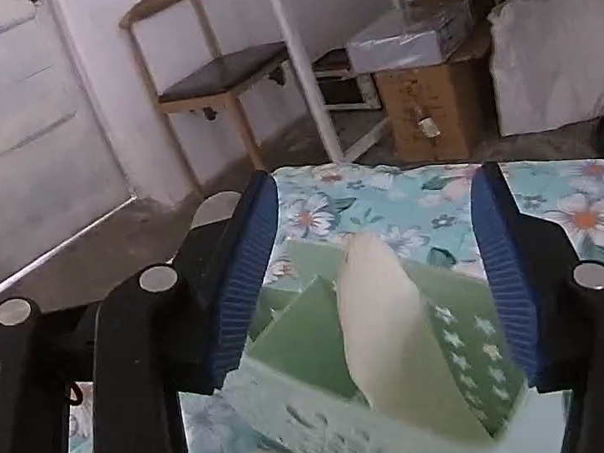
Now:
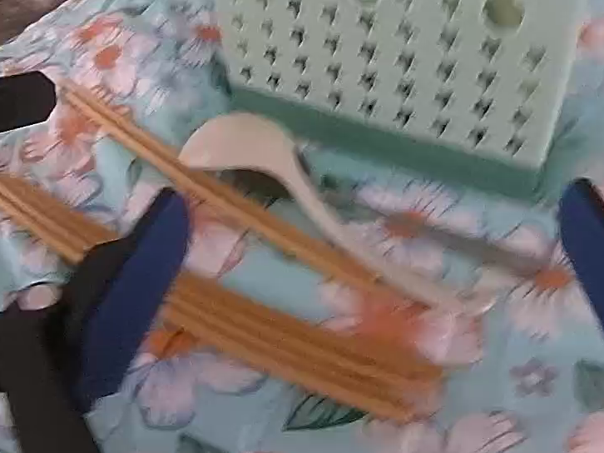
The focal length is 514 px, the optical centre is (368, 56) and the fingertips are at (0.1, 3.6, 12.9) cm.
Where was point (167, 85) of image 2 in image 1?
[200, 422]
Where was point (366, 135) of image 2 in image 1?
out of view
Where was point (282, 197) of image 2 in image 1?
out of view
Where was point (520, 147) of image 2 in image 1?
out of view
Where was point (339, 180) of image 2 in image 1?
out of view
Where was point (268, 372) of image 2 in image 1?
out of view
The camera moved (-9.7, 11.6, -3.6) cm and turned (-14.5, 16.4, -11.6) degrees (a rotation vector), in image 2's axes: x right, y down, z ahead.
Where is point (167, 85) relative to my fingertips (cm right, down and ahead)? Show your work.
Match in image 1: (200, 422)
Lens distortion: too large to triangulate
Depth by eye ≈ 28.9 cm
Right of the camera ≈ -12.0 cm
Down from the camera ≈ 1.7 cm
From the fingertips = (right, down, depth) − fingertips = (-12.0, 1.7, 28.9) − (0.1, 3.6, 12.9) = (-12.1, -1.9, 16.0) cm
Between the fingers? no
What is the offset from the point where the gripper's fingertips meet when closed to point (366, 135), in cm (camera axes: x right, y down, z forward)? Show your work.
Match in image 1: out of view, so can't triangulate
Depth by eye ≈ 25.7 cm
Right of the camera = (x − centre x) × depth / focal length = (366 − 368) × 25.7 / 514 = -0.1 cm
Down from the camera = (y − centre y) × depth / focal length = (135 − 56) × 25.7 / 514 = 3.9 cm
From the fingertips = (right, down, depth) − fingertips = (-0.1, 3.9, 25.7) − (0.1, 3.6, 12.9) = (-0.2, 0.3, 12.8) cm
Between the fingers? no
